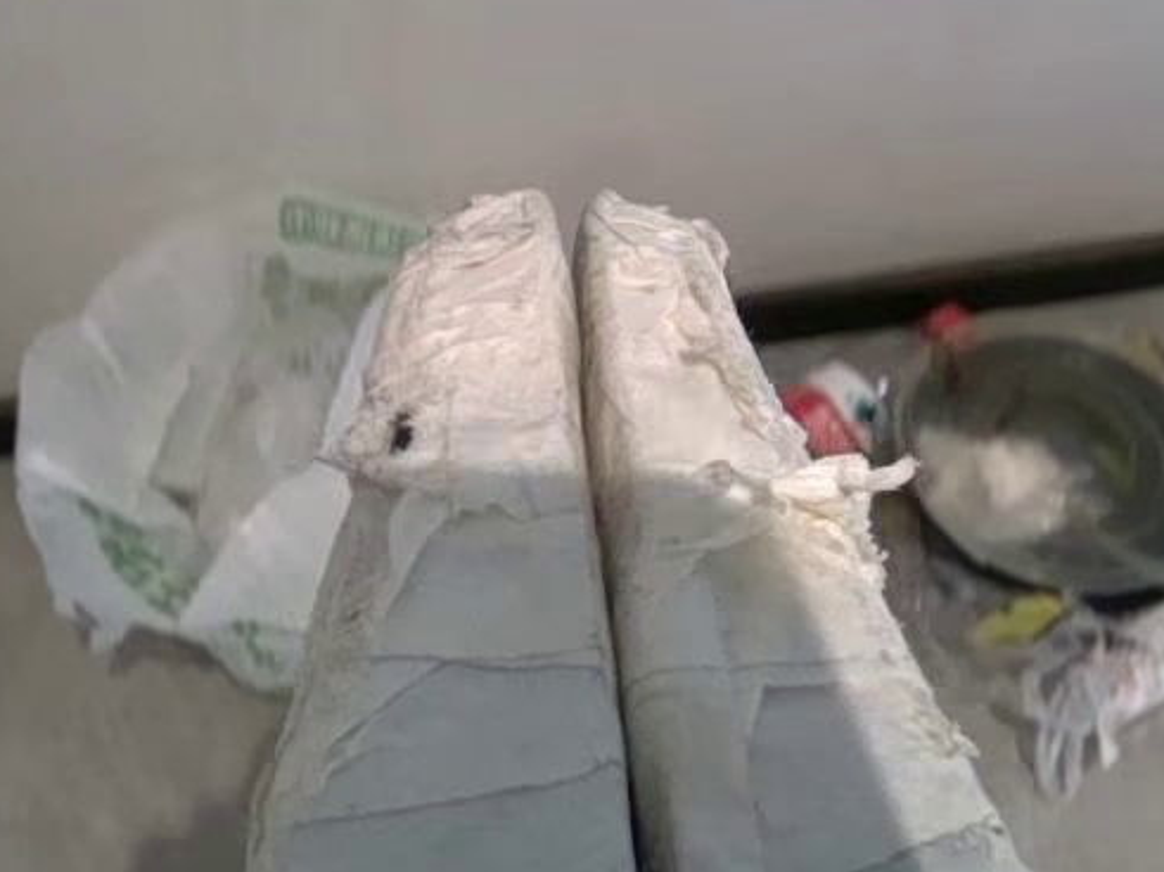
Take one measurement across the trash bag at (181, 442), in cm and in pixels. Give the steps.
Physical span: about 22.8 cm
Endpoints: (125, 634), (254, 198)
Span in pixels = sqrt((254 - 125)^2 + (634 - 198)^2) = 455 px
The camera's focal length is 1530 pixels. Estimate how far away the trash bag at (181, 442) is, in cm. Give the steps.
Depth = focal length * physical span / span in pixels = 1530 * 22.8 / 455 = 76.7 cm
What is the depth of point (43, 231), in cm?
81.3
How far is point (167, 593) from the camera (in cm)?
68.8
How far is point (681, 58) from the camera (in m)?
0.780
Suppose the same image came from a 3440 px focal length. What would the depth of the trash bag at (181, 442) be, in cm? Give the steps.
Depth = focal length * physical span / span in pixels = 3440 * 22.8 / 455 = 172.4 cm
